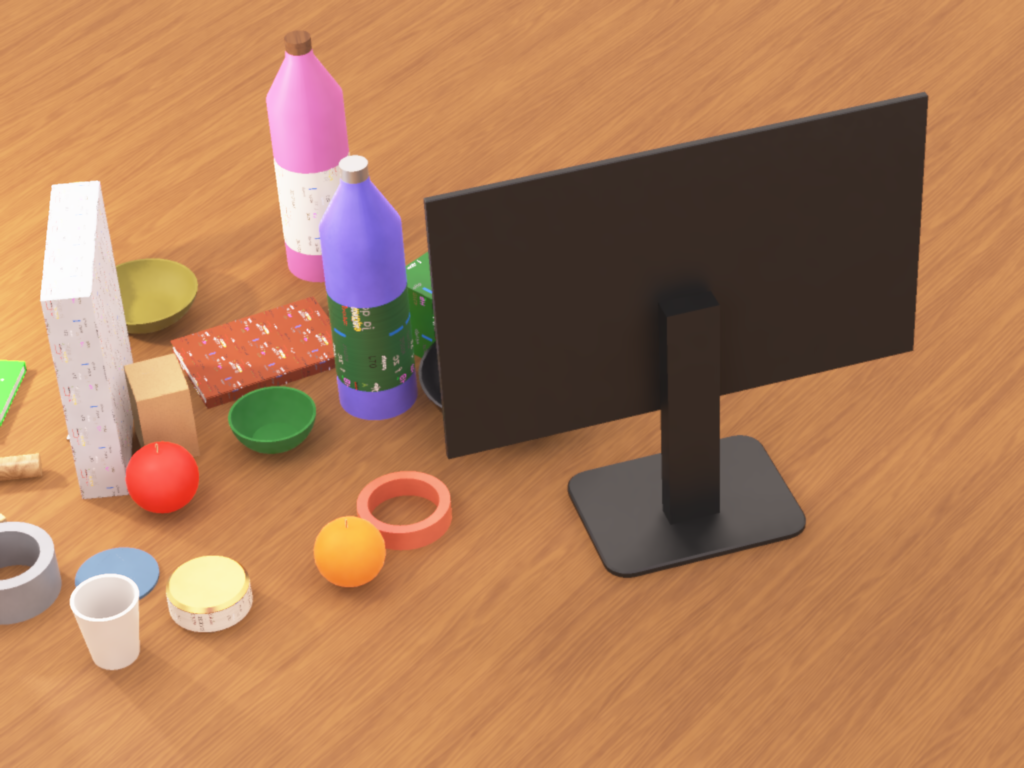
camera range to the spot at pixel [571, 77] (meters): 3.33
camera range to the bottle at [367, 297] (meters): 2.68
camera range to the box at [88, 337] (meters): 2.57
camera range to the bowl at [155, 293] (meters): 2.98
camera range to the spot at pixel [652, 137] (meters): 3.20
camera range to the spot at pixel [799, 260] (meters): 2.48
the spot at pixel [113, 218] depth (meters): 3.12
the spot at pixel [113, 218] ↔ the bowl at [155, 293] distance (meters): 0.19
